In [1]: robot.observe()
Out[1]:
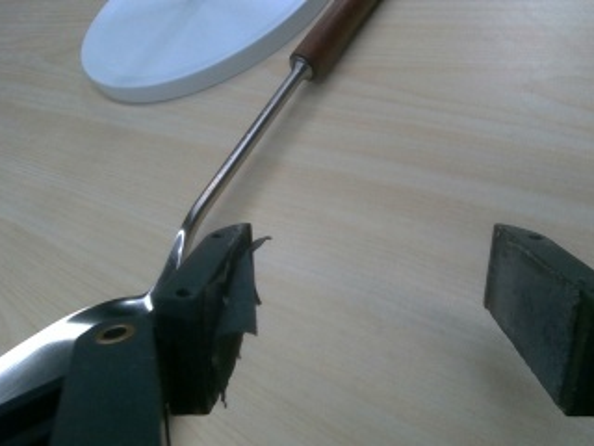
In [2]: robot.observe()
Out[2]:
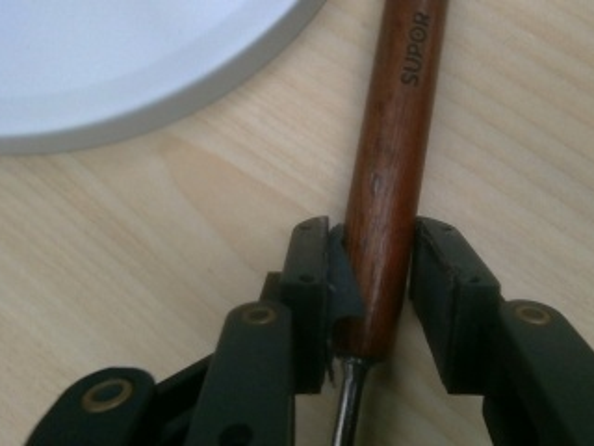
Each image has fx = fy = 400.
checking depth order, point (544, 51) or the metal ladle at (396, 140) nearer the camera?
the metal ladle at (396, 140)

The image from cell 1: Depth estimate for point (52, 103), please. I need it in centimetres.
It's about 31.7 cm away.

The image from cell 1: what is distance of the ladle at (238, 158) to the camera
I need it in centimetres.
Looks like 19.4 cm.

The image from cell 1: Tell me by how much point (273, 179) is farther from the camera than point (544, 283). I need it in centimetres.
About 11.8 cm further away.

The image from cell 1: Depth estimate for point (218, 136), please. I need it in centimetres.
I'd estimate 22.3 cm.

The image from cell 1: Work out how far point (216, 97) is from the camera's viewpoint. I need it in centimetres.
It's about 24.3 cm away.

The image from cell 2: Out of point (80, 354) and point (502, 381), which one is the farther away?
It would be point (80, 354).

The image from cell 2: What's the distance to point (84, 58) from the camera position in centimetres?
Estimated at 12.1 cm.

